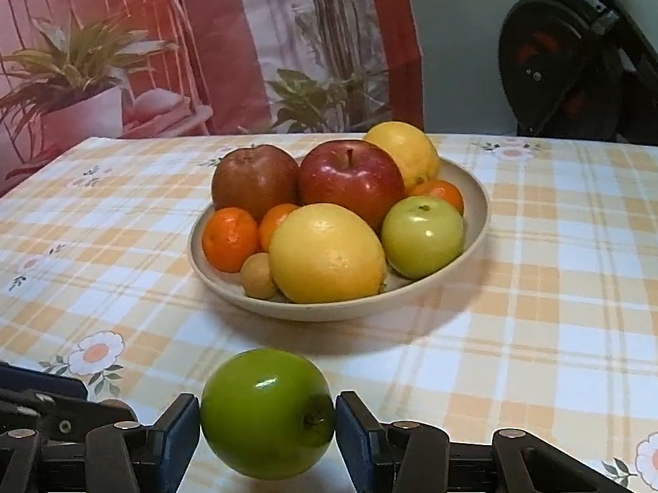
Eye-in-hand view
Measured across, the large yellow lemon @ (x=323, y=253) comes to 5.9 cm.
The real-world distance between the exercise bike @ (x=579, y=66) and the bowl @ (x=283, y=312) is approximately 117.9 cm.
Straight-line distance, the large yellow lemon @ (x=323, y=253) to the green apple @ (x=265, y=405): 12.2 cm.
Comparing how far the exercise bike @ (x=579, y=66) and the large yellow lemon @ (x=323, y=253) are from the camera, the nearer is the large yellow lemon.
